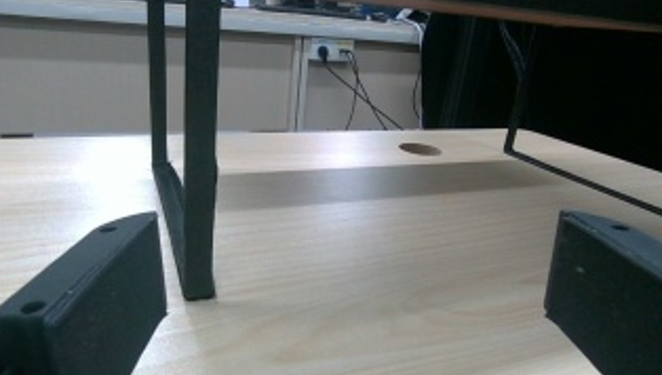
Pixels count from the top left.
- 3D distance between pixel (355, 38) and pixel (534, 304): 1.5 m
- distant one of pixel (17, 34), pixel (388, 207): pixel (17, 34)
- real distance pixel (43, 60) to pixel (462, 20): 1.2 m
